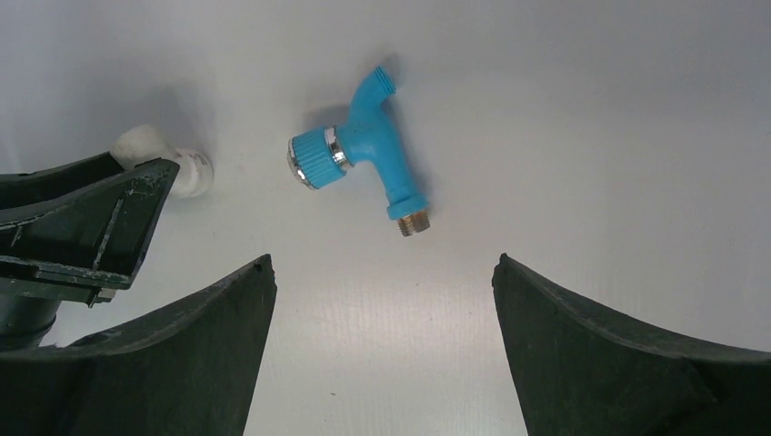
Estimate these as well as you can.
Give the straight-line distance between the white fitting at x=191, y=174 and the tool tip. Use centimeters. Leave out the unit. 20.7
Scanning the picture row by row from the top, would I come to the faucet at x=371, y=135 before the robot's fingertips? Yes
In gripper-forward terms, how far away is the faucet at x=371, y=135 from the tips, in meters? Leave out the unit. 0.118
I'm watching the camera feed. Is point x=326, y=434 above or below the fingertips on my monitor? Below
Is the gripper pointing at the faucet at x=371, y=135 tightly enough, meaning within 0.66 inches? No
